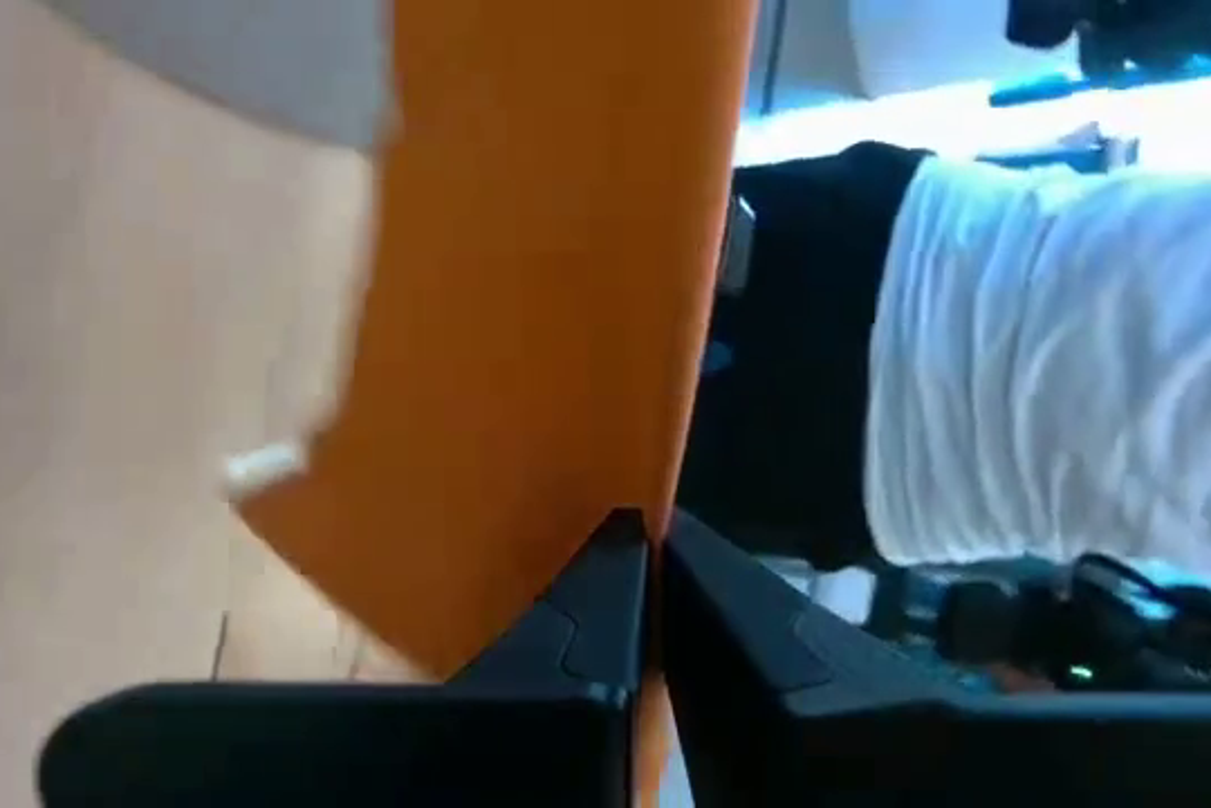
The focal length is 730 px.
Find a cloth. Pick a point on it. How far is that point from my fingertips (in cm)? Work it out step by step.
Where the fingertips would meet: at (625, 539), depth ≈ 11.0 cm
Cloth: at (1068, 423), depth ≈ 56.5 cm
Forward = object depth − fingertip depth = 56.5 − 11.0 = 45.5 cm
Right of the fingertips ≈ 39.1 cm
Down from the fingertips ≈ -1.1 cm
Total distance = √(forward² + right² + down²) = √(45.5² + 39.1² + (-1.1)²) = 60.0 cm
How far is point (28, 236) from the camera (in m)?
0.165
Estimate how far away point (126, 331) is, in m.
0.185
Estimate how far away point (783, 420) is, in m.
0.695
